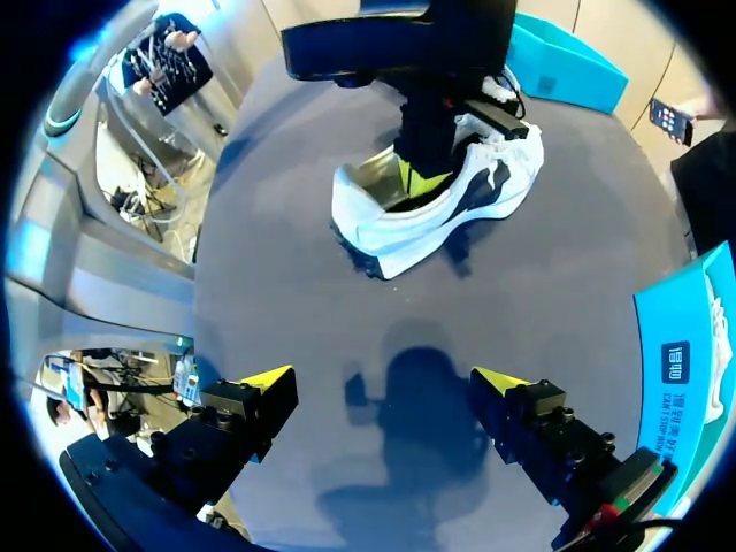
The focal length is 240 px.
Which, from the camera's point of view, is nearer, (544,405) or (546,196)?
(544,405)

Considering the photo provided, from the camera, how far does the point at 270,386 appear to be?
0.083 m

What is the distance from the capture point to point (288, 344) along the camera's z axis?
0.256 meters

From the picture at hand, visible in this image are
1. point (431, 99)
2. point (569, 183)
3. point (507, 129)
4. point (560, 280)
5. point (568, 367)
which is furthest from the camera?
point (569, 183)

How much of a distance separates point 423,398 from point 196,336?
32.9 cm

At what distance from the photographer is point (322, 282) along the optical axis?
26.8 cm

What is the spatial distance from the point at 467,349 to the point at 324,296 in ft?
0.534

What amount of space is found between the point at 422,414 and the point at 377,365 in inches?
2.77

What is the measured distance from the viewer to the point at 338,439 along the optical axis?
22.1cm

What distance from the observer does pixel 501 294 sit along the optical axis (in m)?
0.236

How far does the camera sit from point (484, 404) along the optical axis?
0.096 meters

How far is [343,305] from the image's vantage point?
258 millimetres

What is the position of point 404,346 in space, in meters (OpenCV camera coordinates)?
(0.021, 0.065, 0.238)

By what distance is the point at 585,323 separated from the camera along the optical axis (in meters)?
0.210

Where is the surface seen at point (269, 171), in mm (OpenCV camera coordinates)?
(-183, -178, 329)

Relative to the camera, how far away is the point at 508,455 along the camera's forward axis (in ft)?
0.210

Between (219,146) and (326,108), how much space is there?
1531mm

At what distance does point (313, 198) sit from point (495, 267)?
0.242 m

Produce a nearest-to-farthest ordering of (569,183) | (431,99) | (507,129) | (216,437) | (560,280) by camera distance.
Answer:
1. (216,437)
2. (507,129)
3. (431,99)
4. (560,280)
5. (569,183)

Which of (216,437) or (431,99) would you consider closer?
(216,437)

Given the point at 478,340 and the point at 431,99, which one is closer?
the point at 431,99

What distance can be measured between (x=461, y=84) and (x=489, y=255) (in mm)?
191

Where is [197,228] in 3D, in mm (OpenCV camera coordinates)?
(-1355, -398, 1344)
